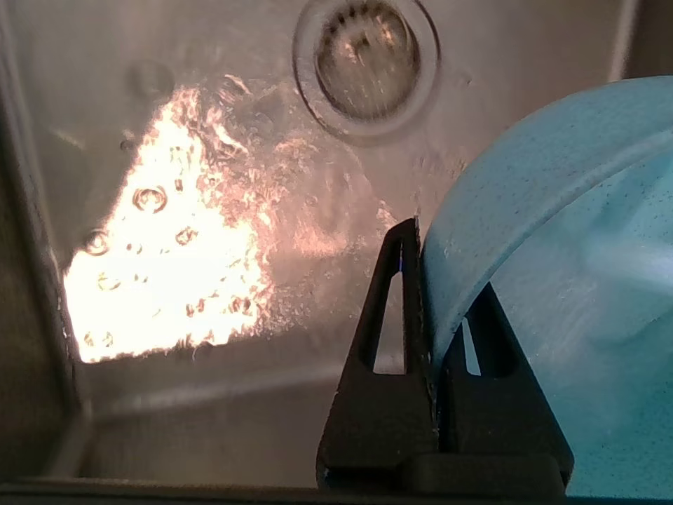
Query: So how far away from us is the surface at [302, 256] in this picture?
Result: 40.2 centimeters
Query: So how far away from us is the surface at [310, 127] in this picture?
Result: 36.6 centimeters
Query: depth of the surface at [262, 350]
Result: 40.7 centimeters
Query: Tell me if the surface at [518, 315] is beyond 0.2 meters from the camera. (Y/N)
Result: N
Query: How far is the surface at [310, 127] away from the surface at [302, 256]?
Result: 10.9 centimeters
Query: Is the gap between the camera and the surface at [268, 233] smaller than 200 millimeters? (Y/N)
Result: N
